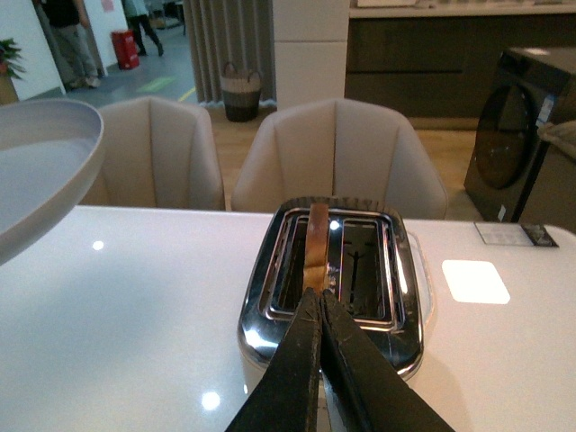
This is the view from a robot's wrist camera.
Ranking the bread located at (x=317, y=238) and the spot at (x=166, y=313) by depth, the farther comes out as the spot at (x=166, y=313).
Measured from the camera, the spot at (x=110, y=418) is 16.4 in away.
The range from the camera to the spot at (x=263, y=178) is 33.2 in.
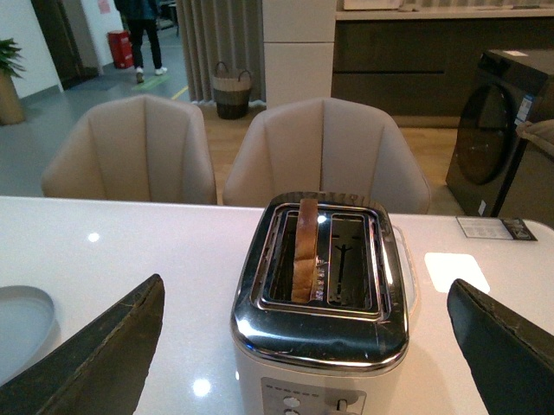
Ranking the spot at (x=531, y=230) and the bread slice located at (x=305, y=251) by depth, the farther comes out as the spot at (x=531, y=230).
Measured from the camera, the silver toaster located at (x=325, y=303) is 11.7 in away.
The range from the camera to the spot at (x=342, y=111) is 34.5 in.
